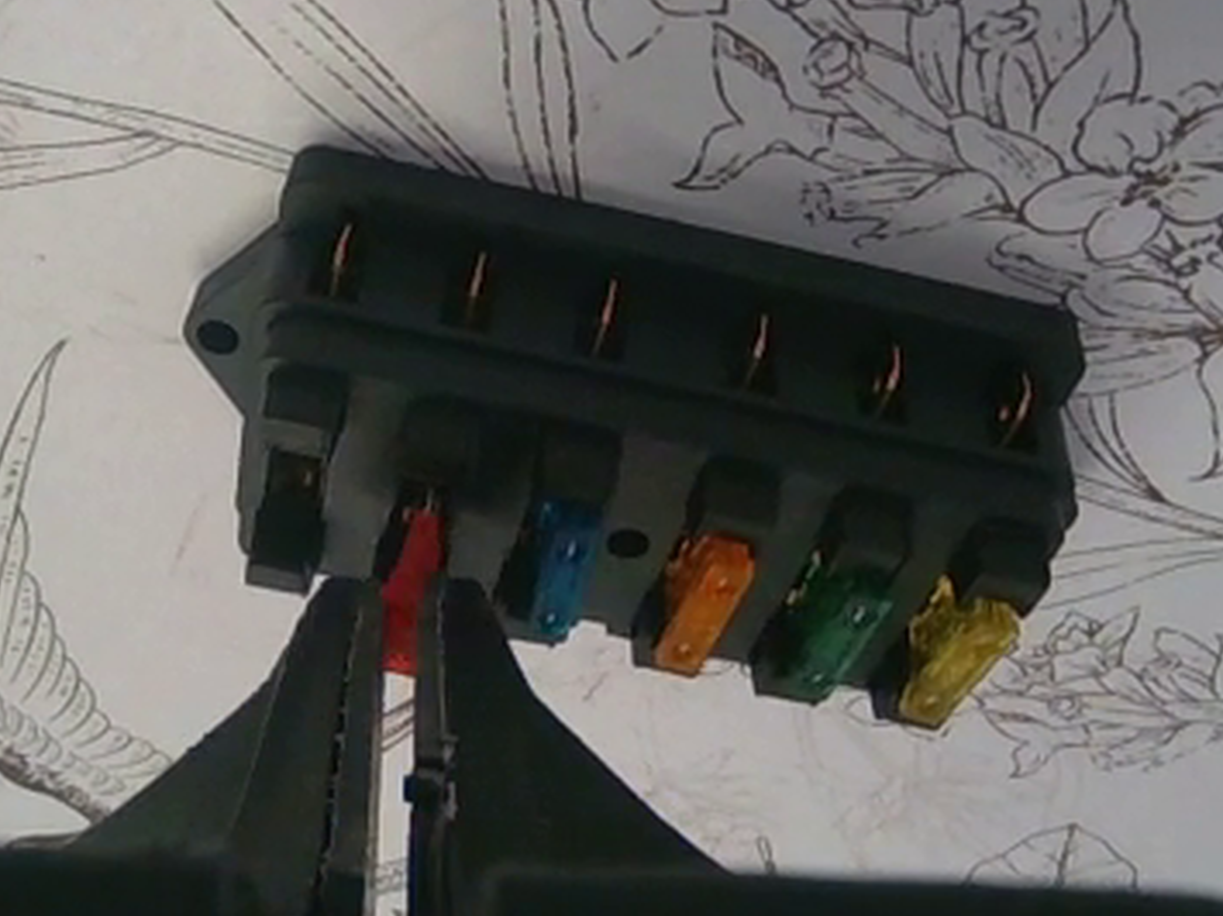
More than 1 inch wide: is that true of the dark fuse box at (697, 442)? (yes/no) yes
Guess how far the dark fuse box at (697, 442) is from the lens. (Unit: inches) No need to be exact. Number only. 6
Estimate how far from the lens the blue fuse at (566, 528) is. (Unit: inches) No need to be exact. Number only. 6
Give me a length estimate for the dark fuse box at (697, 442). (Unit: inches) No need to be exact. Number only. 4
